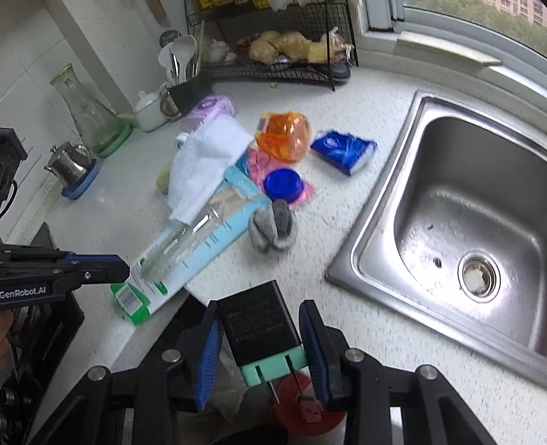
How far is the black charger at pixel (x=260, y=329) from where the picture was taken, in centimeters? 10.2 centimetres
How far away from the viewer does point (x=151, y=246) sit, in centimeters? 31.4 centimetres
Tell me how far into the scene point (x=410, y=231) sits, measured from the camera. Answer in centimeters. 43.2 centimetres
In this image, which is closer: point (x=55, y=172) or point (x=389, y=364)? Point (x=389, y=364)
From where this photo was taken, how far away is point (x=306, y=254), in centimeters? 25.7 centimetres
What distance is point (x=67, y=357) from the camera at, in centimeters? 24.9 centimetres
